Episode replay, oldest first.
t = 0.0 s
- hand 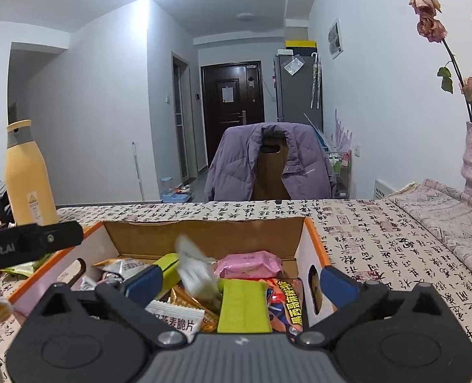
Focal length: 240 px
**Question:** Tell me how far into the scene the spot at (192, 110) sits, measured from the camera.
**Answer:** 13.5 ft

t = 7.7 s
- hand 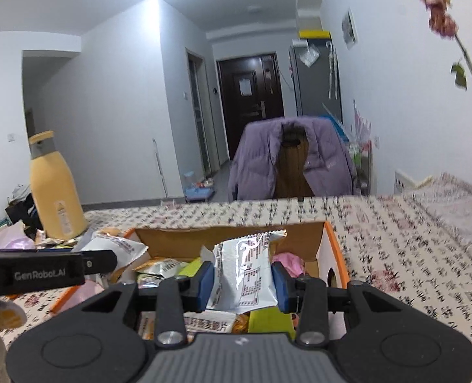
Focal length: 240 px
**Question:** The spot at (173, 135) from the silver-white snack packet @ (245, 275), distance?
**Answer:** 9.2 ft

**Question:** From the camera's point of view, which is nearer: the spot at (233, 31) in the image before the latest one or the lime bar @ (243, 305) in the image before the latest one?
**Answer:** the lime bar @ (243, 305) in the image before the latest one

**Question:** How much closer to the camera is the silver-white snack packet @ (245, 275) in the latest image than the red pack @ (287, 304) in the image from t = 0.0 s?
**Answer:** 0.3 ft

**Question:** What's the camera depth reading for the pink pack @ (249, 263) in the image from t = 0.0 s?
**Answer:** 0.9 ft

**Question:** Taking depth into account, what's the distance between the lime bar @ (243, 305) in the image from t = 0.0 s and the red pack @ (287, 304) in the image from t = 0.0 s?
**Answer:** 0.2 ft

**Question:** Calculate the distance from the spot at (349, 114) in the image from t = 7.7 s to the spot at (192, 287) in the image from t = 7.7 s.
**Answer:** 8.8 ft

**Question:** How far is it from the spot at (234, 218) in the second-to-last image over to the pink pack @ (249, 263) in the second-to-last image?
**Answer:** 0.8 ft

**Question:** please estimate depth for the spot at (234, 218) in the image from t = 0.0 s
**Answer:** 1.7 ft

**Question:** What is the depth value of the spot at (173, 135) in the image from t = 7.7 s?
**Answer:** 9.0 ft

